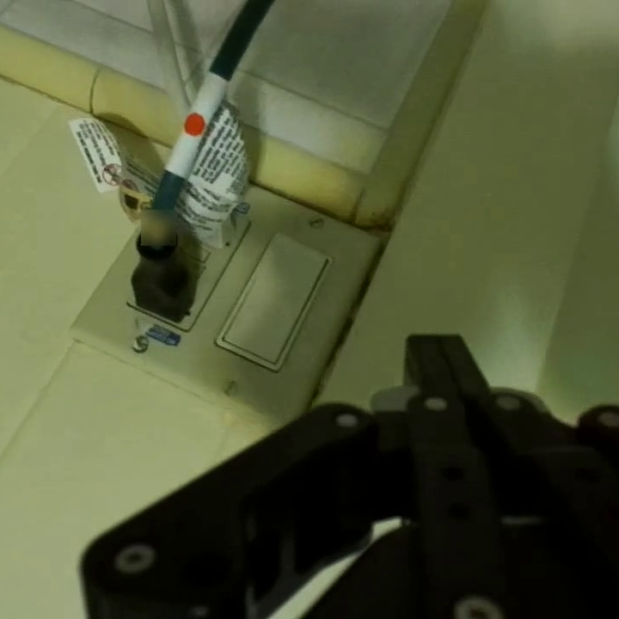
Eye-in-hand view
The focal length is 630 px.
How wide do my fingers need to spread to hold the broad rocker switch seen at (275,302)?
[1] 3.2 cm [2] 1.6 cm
1
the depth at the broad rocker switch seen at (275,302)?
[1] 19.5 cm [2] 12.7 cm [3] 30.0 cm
3
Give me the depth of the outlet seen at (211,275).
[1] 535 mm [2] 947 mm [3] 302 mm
3
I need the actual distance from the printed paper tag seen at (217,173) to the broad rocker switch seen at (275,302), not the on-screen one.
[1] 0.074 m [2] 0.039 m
1
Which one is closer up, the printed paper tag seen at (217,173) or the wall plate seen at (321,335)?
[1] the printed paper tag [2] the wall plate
1
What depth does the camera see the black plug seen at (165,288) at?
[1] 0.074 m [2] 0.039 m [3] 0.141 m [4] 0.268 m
4
